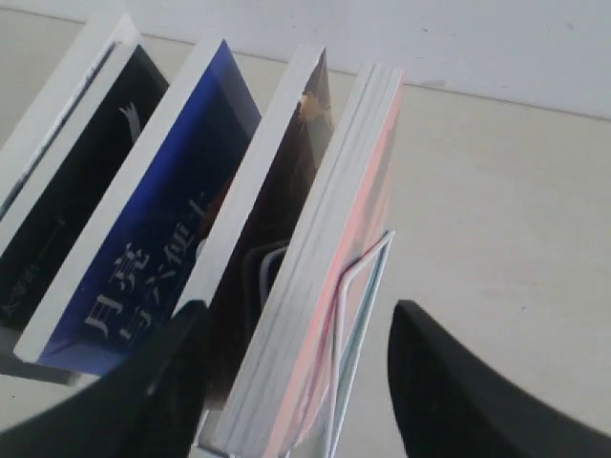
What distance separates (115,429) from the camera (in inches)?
2.51

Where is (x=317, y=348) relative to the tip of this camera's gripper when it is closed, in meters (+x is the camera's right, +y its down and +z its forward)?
(0.005, 0.016, 0.042)

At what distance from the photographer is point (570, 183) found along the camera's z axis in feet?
1.21

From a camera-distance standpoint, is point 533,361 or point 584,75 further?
point 584,75

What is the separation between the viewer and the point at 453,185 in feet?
1.27

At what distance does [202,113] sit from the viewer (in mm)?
201

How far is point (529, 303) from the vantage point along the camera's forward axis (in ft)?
1.11

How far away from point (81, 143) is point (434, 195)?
277mm

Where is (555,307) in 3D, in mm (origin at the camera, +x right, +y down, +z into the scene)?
(176, 69, 333)

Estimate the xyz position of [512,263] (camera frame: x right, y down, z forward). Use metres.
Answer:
(0.155, 0.041, 0.351)

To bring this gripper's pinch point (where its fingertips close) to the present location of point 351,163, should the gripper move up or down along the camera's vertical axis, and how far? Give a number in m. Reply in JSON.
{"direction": "up", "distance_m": 0.048}

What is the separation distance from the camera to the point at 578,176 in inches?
14.61

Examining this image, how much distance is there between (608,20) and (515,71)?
7.5cm

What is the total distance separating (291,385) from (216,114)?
0.12 m

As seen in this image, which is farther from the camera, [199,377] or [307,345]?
[307,345]

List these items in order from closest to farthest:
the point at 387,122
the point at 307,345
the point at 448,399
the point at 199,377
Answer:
1. the point at 448,399
2. the point at 199,377
3. the point at 307,345
4. the point at 387,122

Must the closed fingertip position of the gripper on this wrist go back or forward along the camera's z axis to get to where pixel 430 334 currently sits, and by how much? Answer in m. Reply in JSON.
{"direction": "back", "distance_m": 0.021}

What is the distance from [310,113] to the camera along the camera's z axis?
0.632ft

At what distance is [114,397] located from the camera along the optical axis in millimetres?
73

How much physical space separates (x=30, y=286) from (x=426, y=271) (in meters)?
0.27

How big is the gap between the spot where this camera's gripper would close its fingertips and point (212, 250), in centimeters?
5.0

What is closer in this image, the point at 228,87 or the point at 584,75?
the point at 228,87

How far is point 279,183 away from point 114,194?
61mm

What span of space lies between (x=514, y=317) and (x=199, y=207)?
0.795ft

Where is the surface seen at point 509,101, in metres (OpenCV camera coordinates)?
(0.177, -0.093, 0.409)

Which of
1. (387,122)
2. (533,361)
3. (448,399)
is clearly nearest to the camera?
(448,399)

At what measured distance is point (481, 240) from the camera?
362 mm
